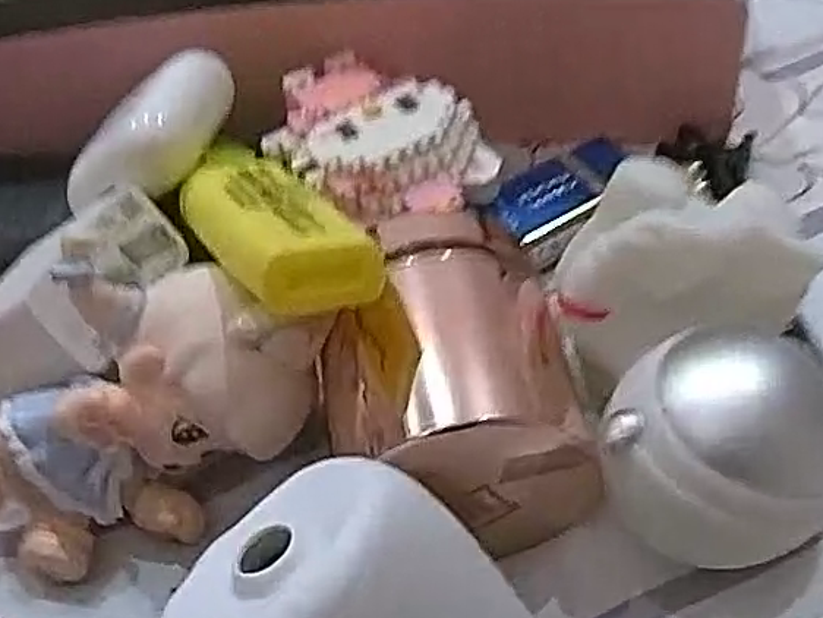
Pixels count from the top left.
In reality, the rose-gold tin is 4 cm wide.
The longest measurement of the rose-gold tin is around 7 cm.
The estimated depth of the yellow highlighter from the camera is 15 cm.
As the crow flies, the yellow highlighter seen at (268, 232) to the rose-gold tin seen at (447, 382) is 4 cm.
